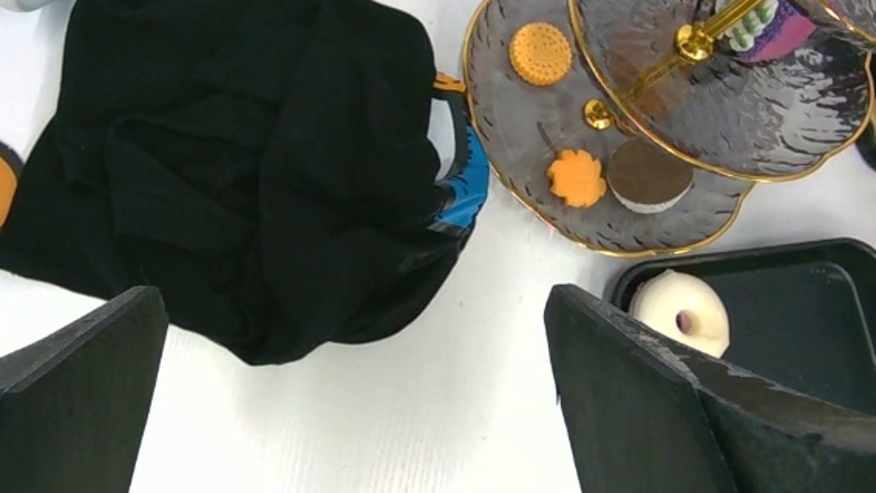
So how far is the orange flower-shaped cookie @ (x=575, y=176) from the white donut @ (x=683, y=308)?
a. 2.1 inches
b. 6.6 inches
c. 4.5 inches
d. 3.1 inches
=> c. 4.5 inches
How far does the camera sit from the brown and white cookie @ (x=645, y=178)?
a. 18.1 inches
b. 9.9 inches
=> a. 18.1 inches
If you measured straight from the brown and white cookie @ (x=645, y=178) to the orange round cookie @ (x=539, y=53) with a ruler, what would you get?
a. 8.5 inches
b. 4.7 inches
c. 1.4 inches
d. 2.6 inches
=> b. 4.7 inches
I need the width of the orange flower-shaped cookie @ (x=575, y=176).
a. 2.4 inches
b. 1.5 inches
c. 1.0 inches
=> b. 1.5 inches
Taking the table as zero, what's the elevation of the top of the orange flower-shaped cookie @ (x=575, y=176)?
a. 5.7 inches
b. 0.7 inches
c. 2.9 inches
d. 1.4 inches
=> b. 0.7 inches
